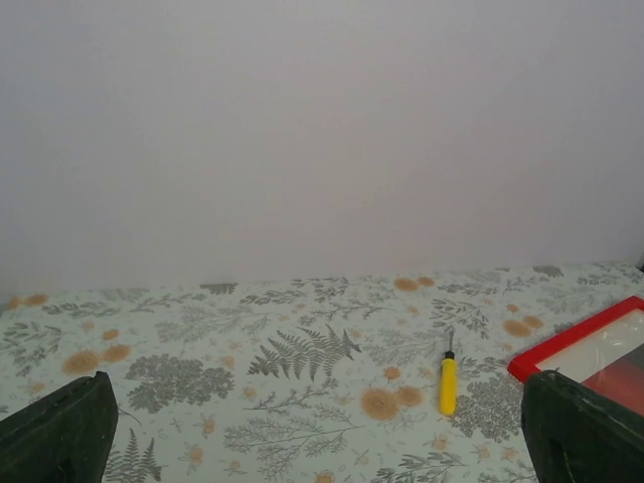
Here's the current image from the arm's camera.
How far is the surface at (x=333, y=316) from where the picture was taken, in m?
about 0.647 metres
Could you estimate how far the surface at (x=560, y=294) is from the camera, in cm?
about 76.3 centimetres
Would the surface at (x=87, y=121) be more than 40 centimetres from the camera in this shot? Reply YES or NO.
YES
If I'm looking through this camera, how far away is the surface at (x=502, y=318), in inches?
about 27.1 inches
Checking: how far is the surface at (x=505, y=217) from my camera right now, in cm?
about 75.8 centimetres
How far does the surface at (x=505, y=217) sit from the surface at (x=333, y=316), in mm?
about 353 millimetres
